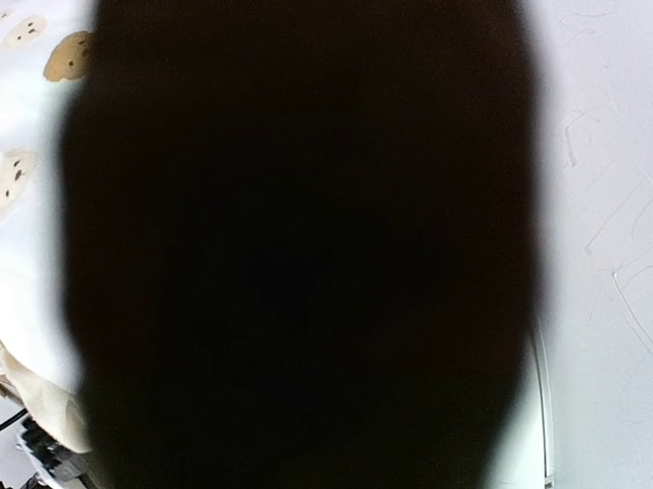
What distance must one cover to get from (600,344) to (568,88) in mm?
275

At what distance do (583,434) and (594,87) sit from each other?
369 mm

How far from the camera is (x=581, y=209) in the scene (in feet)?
0.977

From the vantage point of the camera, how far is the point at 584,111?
0.274 m

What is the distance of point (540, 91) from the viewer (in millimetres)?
322

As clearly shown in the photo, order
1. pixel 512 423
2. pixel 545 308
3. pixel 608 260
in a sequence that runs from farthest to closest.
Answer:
1. pixel 545 308
2. pixel 512 423
3. pixel 608 260

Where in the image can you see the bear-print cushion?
[31, 153]

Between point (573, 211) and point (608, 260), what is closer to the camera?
point (608, 260)

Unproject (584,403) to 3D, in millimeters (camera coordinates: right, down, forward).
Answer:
(287, 173, 278)

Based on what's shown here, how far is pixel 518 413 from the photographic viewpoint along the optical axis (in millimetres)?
312

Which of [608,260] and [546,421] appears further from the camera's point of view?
[546,421]

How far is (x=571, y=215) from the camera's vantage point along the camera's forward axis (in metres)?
0.312

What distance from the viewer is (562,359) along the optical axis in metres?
0.321

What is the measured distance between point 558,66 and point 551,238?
199 mm

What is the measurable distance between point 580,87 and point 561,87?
0.091 feet

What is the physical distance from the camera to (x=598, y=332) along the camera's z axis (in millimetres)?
273

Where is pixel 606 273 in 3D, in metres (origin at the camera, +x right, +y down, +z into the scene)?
(0.284, 0.028, 0.266)

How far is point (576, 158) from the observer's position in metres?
0.295
